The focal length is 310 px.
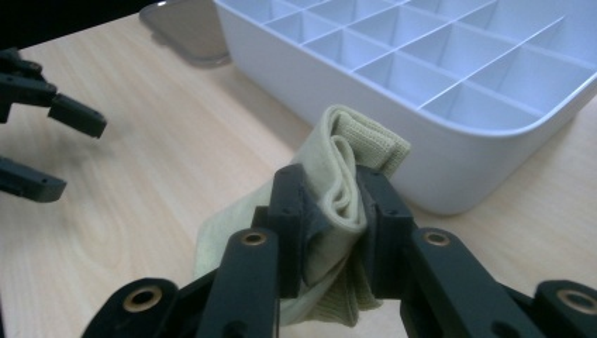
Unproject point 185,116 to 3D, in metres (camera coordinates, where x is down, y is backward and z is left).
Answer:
(-0.052, -0.303, 0.112)

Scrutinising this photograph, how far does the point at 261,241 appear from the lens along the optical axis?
0.067m

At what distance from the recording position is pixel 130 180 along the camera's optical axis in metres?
0.251

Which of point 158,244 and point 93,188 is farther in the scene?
point 93,188

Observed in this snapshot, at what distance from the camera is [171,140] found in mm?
280

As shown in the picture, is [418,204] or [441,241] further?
[418,204]

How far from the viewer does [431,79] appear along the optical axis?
0.234 meters

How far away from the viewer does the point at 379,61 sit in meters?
0.244

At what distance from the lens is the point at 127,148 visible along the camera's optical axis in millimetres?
277

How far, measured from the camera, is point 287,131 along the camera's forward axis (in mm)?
277

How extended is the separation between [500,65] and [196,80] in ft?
0.961

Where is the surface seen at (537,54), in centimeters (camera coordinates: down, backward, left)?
(-9.0, -23.9, -18.8)

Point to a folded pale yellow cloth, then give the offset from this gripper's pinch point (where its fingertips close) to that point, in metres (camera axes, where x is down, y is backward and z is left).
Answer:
(338, 183), offset (-0.002, 0.027, -0.002)

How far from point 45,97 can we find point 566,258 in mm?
381

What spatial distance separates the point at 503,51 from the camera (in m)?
0.257

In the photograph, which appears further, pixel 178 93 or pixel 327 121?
pixel 178 93

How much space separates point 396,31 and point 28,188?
34.8 centimetres

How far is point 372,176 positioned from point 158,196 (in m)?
0.198
